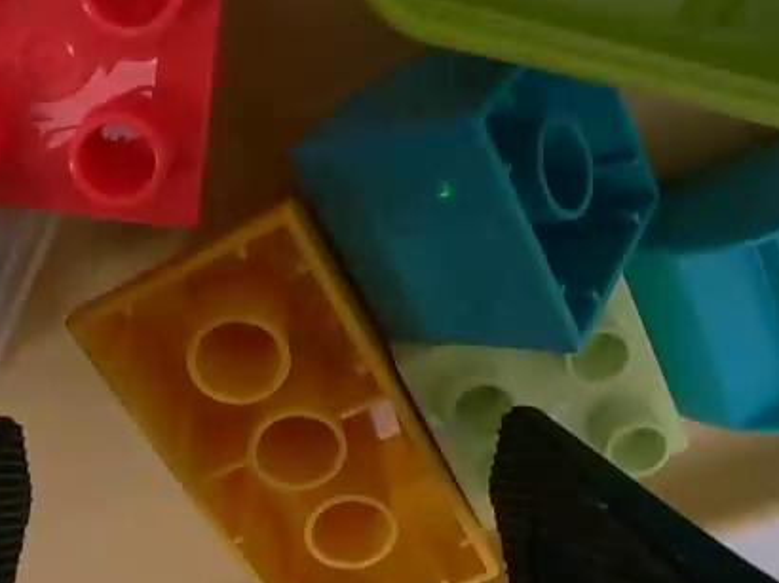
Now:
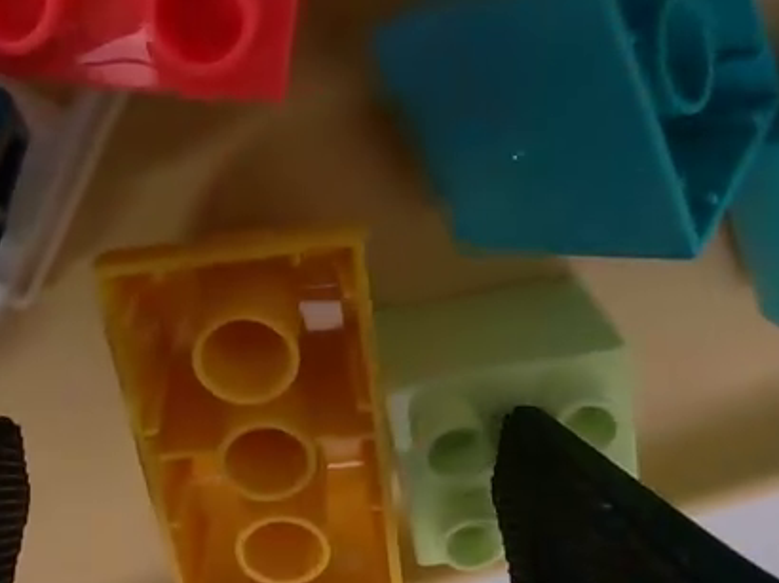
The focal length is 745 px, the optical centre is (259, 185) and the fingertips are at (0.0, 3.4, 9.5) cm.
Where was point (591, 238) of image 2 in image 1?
[487, 329]
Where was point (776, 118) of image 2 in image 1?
[651, 220]
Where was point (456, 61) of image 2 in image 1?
[361, 177]
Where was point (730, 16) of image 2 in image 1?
[607, 128]
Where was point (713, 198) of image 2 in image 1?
[593, 293]
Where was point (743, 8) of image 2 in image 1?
[617, 120]
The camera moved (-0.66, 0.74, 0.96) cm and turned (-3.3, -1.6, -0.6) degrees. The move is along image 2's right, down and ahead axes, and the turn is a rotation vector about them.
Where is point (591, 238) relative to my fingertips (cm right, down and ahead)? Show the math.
Same point in image 1: (487, 329)
Lens distortion: small
Corrected for the turn = (487, 329) rotated by (3.3, 1.6, 0.6) degrees = (506, 288)
Parallax in x = 506 - 591 = -85 px
Pixels from centre = 506 - 259 = 247 px
Depth = (focal length · move right - pixels from centre · move ahead) / parallax = (745 · (-0.66) - 247 · 0.96) / (-85) = (-491.7 - 237.12) / (-85) = -728.82 / (-85) = 8.6 cm
Right of the camera = (x - centre x) · depth / focal length = (591 - 259) · 8.6 / 745 = 3.8 cm
Down from the camera = (y - centre y) · depth / focal length = (238 - 185) · 8.6 / 745 = 0.6 cm
From the fingertips = (right, down, depth) - fingertips = (3.8, 0.6, 8.6) - (0.0, 3.4, 9.5) = (3.8, -2.8, -0.9) cm
If I closed now, would that point be between the fingertips? no
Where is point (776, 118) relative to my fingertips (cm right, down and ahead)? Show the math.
Same point in image 1: (651, 220)
Lens distortion: small
Corrected for the turn = (651, 220) rotated by (3.3, 1.6, 0.6) degrees = (677, 182)
Parallax in x = 677 - 776 = -99 px
Pixels from centre = 677 - 259 = 418 px
Depth = (focal length · move right - pixels from centre · move ahead) / parallax = (745 · (-0.66) - 418 · 0.96) / (-99) = (-491.7 - 401.28) / (-99) = -892.98 / (-99) = 9.0 cm
Right of the camera = (x - centre x) · depth / focal length = (776 - 259) · 9.0 / 745 = 6.2 cm
Down from the camera = (y - centre y) · depth / focal length = (118 - 185) · 9.0 / 745 = -0.8 cm
From the fingertips = (right, down, depth) - fingertips = (6.2, -0.8, 9.0) - (0.0, 3.4, 9.5) = (6.2, -4.2, -0.5) cm
If I closed now, would that point be between the fingertips? no
